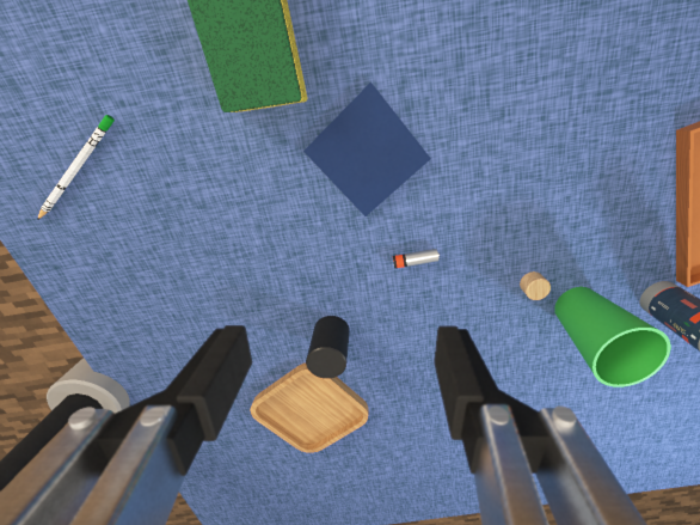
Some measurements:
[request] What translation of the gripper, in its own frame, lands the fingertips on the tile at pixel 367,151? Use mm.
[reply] The fingertips need to go 3 mm to the right, 29 mm up and 256 mm forward.
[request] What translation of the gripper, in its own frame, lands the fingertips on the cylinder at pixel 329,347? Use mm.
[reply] The fingertips need to go 40 mm to the left, 162 mm down and 198 mm forward.
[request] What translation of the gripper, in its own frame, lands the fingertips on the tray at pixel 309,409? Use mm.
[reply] The fingertips need to go 85 mm to the left, 319 mm down and 254 mm forward.
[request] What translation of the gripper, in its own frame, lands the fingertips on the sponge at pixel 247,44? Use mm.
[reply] The fingertips need to go 87 mm to the left, 111 mm up and 225 mm forward.
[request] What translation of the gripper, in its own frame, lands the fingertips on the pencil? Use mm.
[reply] The fingertips need to go 274 mm to the left, 18 mm up and 250 mm forward.
